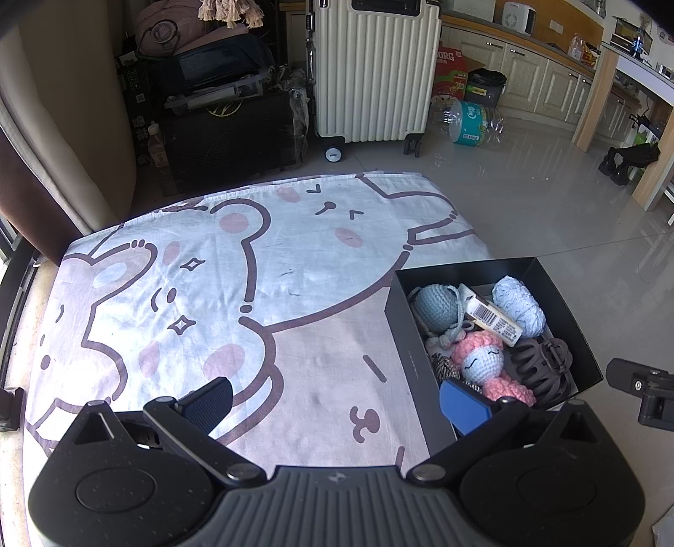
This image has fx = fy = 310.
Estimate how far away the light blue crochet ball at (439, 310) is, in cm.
31.0
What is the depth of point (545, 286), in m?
0.32
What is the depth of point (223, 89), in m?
0.61
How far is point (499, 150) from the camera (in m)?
1.02
